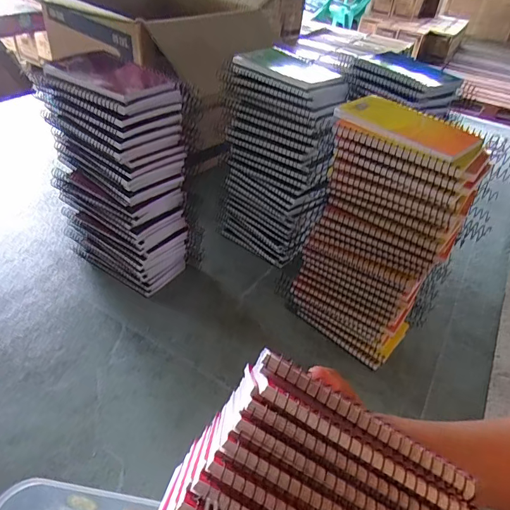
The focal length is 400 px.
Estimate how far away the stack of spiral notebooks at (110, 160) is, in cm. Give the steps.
Endpoints: (99, 51), (147, 297)
Actual span ≈ 33.5 cm
Apparent span = √((147 − 99)² + (297 − 51)²) = 251 px
Distance from the camera = focal length × actual span / apparent span = 400 × 33.5 / 251 = 53.4 cm
